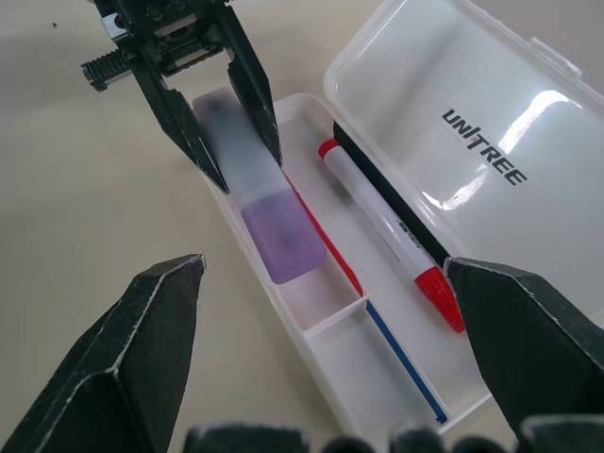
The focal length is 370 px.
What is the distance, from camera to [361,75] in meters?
0.228

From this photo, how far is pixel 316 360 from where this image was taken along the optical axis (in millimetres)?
169

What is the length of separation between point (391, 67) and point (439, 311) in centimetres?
14.0

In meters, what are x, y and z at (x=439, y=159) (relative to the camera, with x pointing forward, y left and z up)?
(0.198, -0.075, 0.036)

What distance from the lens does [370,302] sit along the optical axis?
0.178m

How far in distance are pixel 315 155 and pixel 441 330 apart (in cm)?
12.2

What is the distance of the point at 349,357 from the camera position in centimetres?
17.4

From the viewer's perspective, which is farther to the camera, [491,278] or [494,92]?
[494,92]

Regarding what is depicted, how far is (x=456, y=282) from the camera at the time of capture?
0.313ft

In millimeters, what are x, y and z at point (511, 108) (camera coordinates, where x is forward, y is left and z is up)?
(178, -103, 57)

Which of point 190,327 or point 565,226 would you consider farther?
point 565,226

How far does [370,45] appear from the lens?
0.226 meters

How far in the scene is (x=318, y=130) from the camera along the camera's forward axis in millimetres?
240

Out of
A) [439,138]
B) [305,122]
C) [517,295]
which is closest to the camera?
[517,295]

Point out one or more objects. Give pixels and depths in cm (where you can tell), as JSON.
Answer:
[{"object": "thin blue stick", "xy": [405, 361], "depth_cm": 16.7}, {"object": "thin red stick", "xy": [323, 236]}]

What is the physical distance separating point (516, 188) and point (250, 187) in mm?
124

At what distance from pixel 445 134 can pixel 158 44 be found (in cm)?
14.6

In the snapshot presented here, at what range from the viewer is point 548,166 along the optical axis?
167mm
